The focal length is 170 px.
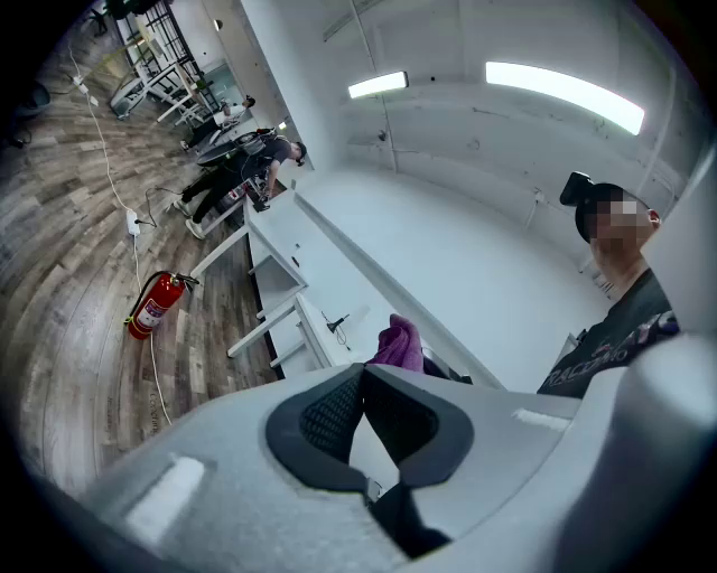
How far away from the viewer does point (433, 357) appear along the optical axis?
216 millimetres

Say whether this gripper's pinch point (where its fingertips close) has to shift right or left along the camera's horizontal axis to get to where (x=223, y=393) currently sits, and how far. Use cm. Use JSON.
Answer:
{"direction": "left", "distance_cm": 86.2}

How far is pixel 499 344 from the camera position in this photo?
974 mm

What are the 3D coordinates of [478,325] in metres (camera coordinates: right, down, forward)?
(0.879, 0.318, 1.093)

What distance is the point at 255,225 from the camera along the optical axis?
1.216m

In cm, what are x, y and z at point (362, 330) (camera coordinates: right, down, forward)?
(1.6, 42.7, 146.4)

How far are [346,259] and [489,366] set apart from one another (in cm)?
171.8

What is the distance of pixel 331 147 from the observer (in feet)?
10.478

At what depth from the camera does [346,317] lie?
4.432 feet

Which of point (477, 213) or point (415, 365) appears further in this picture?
point (477, 213)

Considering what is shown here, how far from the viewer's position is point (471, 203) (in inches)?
70.65

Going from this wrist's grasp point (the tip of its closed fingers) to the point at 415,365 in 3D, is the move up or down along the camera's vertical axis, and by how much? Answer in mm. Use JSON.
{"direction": "down", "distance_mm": 50}

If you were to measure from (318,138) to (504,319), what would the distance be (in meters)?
4.371

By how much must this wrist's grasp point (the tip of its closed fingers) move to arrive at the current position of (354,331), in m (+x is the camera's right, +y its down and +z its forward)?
(-0.061, 0.387, 1.366)

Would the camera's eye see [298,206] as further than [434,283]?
Yes

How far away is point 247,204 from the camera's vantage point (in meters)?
1.419

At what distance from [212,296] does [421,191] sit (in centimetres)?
277.2

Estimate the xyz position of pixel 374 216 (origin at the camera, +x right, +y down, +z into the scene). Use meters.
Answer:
(0.182, -0.851, 2.093)

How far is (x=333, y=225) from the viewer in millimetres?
2257

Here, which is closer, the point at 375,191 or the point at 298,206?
the point at 375,191

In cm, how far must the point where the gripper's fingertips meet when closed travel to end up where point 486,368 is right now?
129.1

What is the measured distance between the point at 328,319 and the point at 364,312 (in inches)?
18.33

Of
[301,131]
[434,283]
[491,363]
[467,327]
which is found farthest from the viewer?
[301,131]

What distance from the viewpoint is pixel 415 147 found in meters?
2.181

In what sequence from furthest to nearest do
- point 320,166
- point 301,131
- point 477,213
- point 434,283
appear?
1. point 320,166
2. point 301,131
3. point 477,213
4. point 434,283

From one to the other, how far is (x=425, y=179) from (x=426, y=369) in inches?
112.05

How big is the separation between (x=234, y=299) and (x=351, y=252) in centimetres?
144.1
